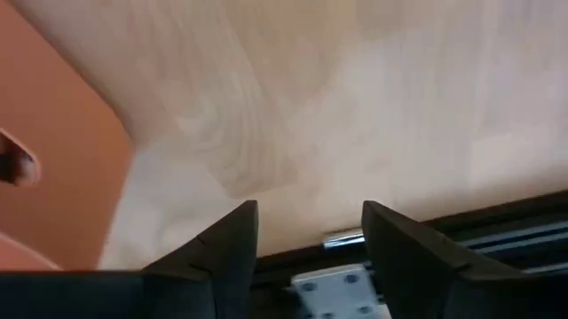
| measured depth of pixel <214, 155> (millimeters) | 158 |
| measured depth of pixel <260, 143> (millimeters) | 153 |
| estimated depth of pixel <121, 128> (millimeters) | 138 |
